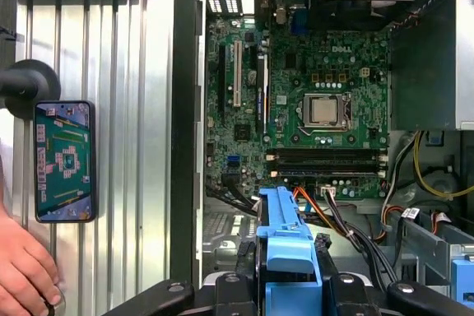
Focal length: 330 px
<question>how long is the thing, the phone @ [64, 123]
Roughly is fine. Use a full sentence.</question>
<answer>At its longest, the phone @ [64, 123] measures roughly 163mm.</answer>
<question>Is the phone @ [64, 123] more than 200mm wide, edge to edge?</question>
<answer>no</answer>
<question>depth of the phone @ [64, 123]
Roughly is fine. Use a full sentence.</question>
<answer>From the lens, the phone @ [64, 123] is about 436mm away.</answer>
